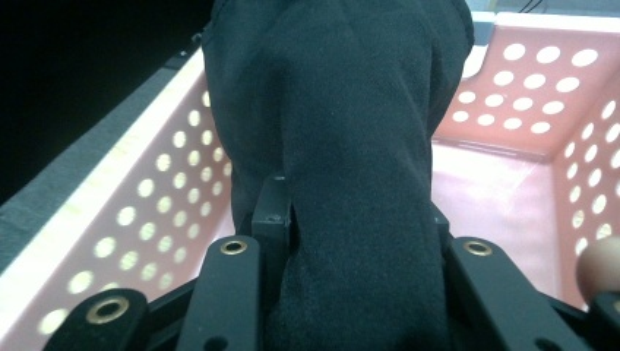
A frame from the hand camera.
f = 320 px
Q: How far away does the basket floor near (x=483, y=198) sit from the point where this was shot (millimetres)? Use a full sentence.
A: Looking through the camera, the basket floor near (x=483, y=198) is about 192 mm away.
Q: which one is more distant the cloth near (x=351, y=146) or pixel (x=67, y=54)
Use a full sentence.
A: Between pixel (x=67, y=54) and the cloth near (x=351, y=146), the one that lies farther from the camera is pixel (x=67, y=54).
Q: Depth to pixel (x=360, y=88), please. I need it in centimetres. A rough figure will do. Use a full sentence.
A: From where the picture was taken, pixel (x=360, y=88) is about 7 cm away.
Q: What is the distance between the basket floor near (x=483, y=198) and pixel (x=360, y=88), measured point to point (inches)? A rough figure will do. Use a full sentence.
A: The basket floor near (x=483, y=198) and pixel (x=360, y=88) are 6 in apart.
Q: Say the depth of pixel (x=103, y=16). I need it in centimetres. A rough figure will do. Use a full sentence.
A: The distance from the camera to pixel (x=103, y=16) is 103 cm.
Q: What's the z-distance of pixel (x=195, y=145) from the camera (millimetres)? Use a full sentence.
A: From the lens, pixel (x=195, y=145) is about 172 mm away.
